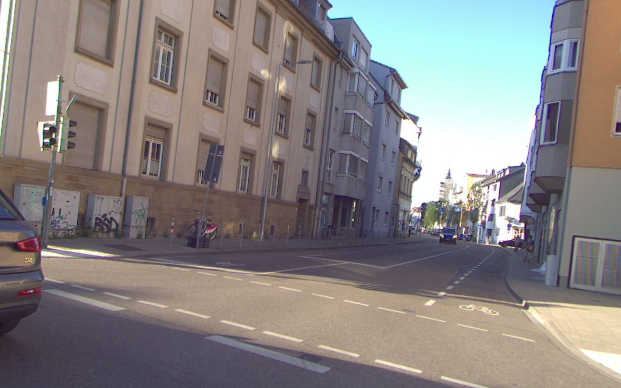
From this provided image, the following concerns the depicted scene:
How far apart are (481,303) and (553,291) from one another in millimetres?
5784

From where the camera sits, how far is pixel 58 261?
3.95 m

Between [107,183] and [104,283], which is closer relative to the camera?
[104,283]

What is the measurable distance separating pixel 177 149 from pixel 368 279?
8.95 meters

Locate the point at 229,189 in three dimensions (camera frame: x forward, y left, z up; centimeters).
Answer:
(2247, 367, 21)

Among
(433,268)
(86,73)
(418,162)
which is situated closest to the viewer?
(86,73)

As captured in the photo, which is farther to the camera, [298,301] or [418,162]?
[418,162]

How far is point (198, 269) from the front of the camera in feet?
39.6

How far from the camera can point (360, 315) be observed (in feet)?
28.2

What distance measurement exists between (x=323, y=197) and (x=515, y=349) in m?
26.6

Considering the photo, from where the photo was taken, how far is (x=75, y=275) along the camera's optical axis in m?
8.71

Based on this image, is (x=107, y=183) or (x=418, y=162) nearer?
(x=107, y=183)

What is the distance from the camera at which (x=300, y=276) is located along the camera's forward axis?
42.8 feet

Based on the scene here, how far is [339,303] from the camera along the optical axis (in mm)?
9576

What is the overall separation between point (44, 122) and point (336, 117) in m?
23.2

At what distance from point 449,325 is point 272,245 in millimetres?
13630

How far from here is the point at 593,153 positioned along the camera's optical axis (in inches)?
727

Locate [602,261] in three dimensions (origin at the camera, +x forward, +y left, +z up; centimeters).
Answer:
(1815, -974, -220)

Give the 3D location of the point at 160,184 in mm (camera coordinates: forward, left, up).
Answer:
(17909, 5514, 330)

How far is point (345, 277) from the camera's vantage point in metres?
14.1

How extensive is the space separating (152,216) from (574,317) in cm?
1305

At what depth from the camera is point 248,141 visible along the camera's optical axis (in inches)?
936

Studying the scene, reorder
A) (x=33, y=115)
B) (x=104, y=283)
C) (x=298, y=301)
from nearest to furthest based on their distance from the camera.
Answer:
(x=104, y=283), (x=298, y=301), (x=33, y=115)
